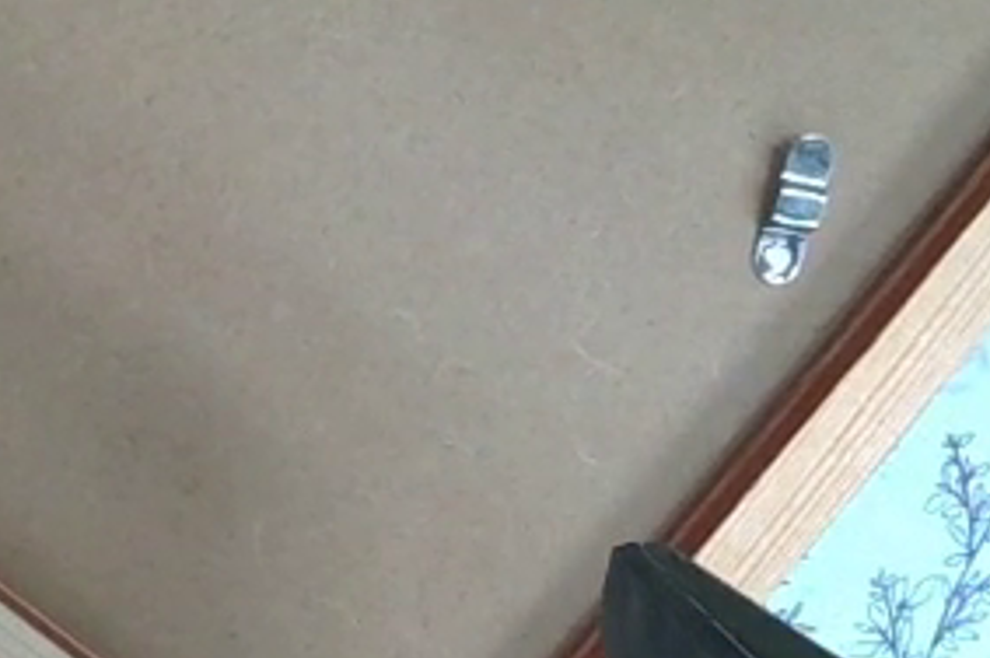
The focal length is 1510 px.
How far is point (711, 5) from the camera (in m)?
0.231
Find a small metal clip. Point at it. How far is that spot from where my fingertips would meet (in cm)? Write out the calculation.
Where the fingertips would meet: pixel (282, 559), depth ≈ 14.9 cm
Small metal clip: pixel (806, 162), depth ≈ 23.5 cm
Ahead = object depth − fingertip depth = 23.5 − 14.9 = 8.6 cm
Right of the fingertips ≈ 8.1 cm
Down from the fingertips ≈ -5.1 cm
Distance = √(ahead² + right² + down²) = √(8.6² + 8.1² + (-5.1)²) = 12.9 cm
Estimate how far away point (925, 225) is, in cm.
23.9
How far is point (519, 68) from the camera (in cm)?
22.8
